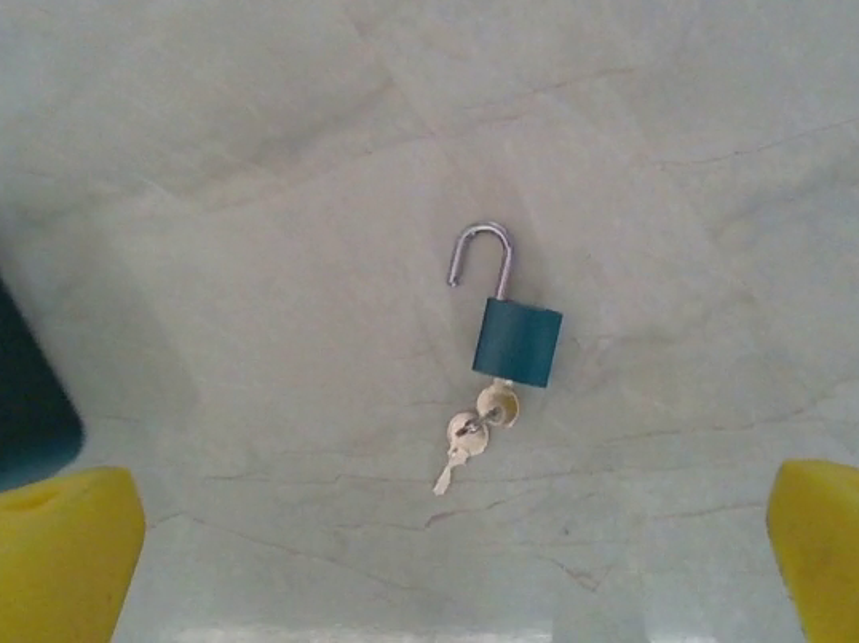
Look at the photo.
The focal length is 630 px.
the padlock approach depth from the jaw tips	0.098 meters
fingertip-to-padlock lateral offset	0.021 meters right
